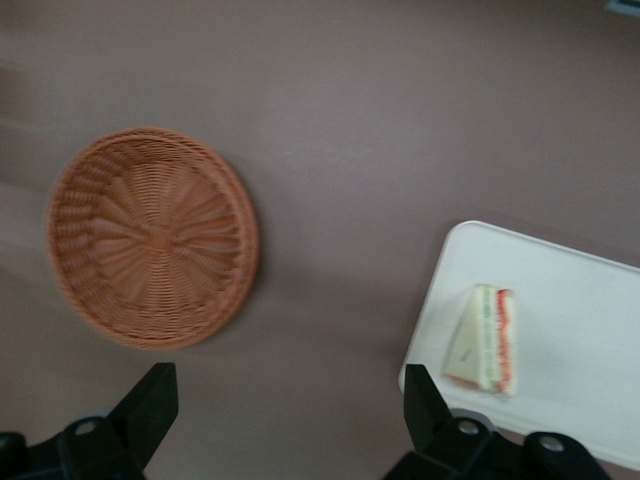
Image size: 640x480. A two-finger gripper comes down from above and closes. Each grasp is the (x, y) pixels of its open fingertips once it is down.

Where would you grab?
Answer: [[470, 362], [516, 351]]

